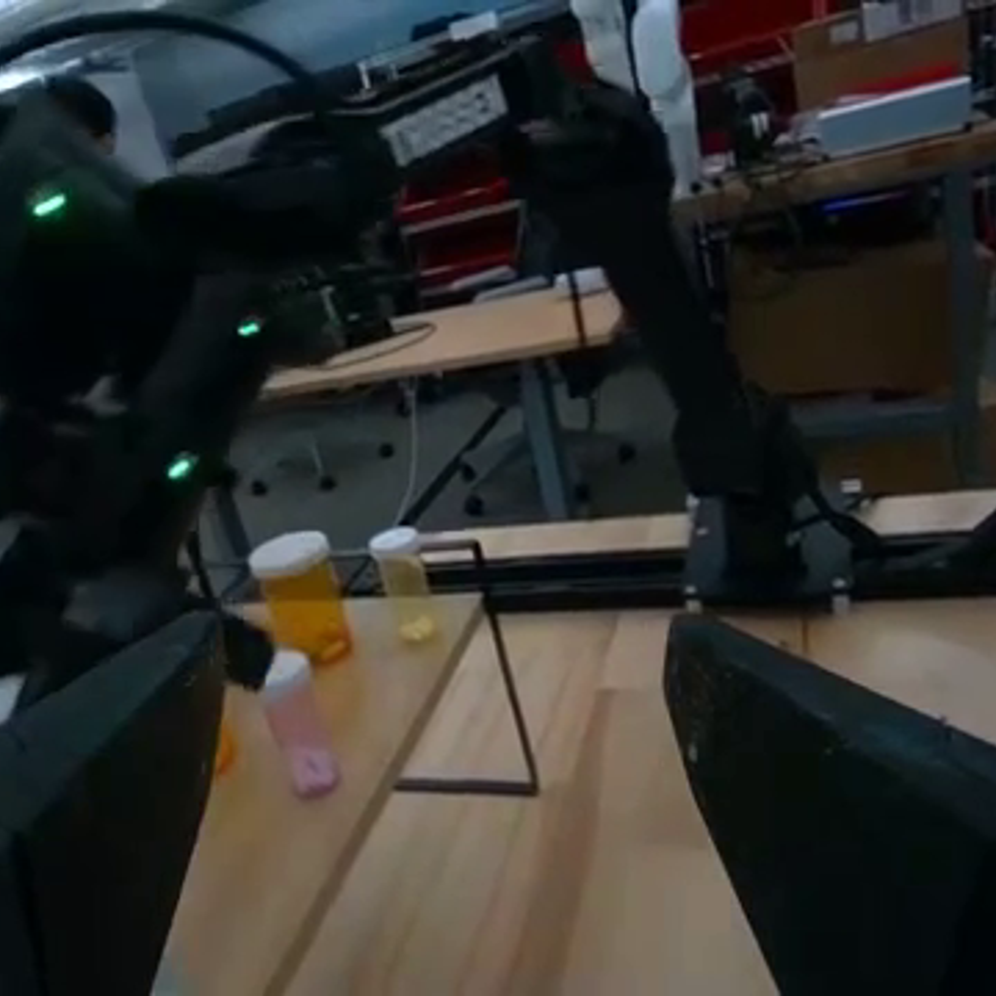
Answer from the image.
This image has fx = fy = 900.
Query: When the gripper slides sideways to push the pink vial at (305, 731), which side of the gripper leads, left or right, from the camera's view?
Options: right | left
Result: left
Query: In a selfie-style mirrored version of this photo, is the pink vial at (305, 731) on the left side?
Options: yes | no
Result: no
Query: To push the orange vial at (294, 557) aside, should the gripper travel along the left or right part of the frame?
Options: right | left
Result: left
